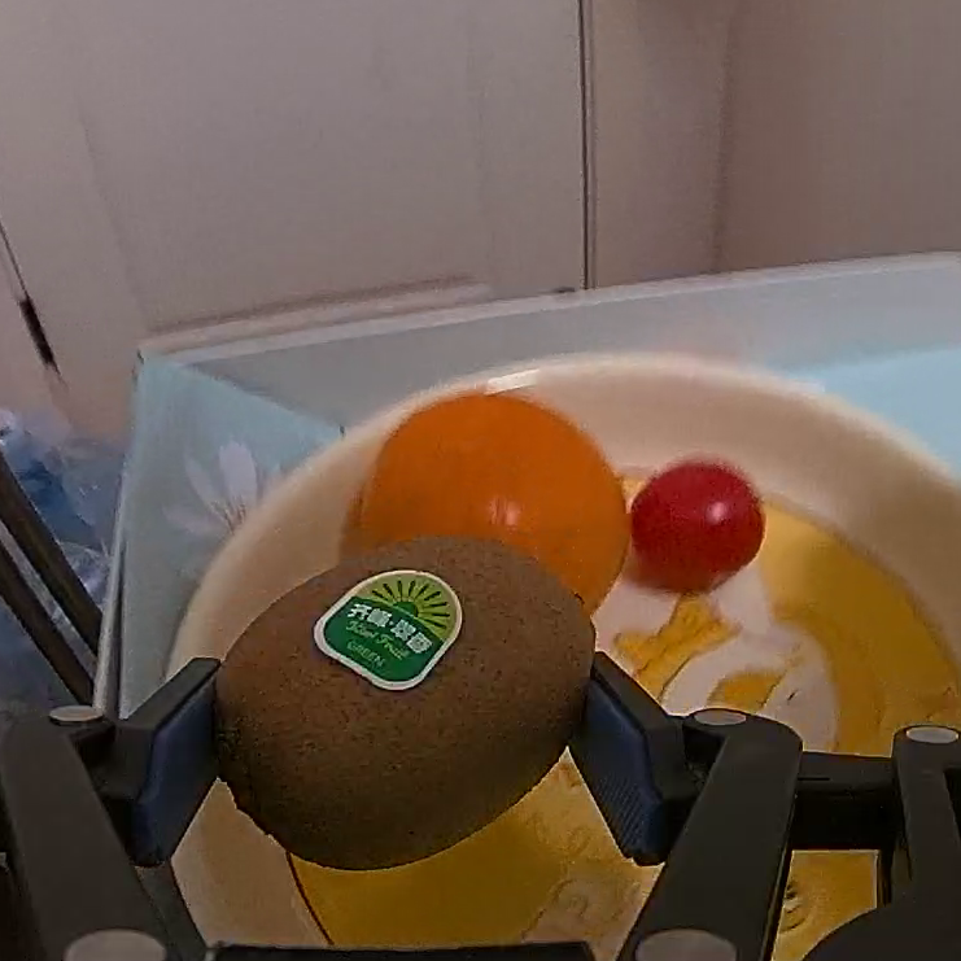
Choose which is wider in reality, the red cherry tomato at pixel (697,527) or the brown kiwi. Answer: The brown kiwi
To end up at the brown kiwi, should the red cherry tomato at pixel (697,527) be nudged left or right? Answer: Left
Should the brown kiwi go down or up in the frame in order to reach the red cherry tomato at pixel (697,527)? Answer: Up
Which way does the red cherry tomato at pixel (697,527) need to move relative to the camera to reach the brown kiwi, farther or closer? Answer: Closer
